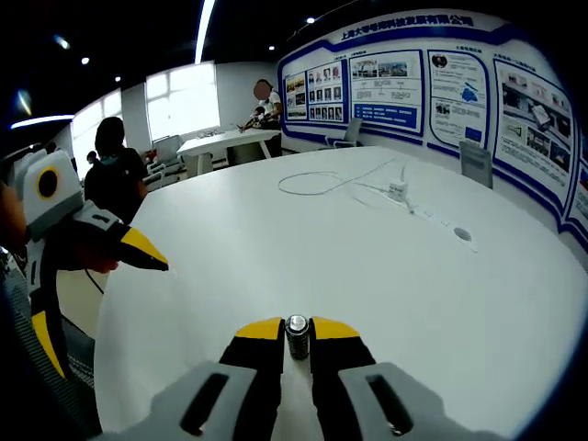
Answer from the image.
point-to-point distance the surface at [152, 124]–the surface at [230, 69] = 7.0 ft
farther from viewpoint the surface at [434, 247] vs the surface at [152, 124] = The surface at [152, 124]
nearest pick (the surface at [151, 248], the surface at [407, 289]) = The surface at [151, 248]
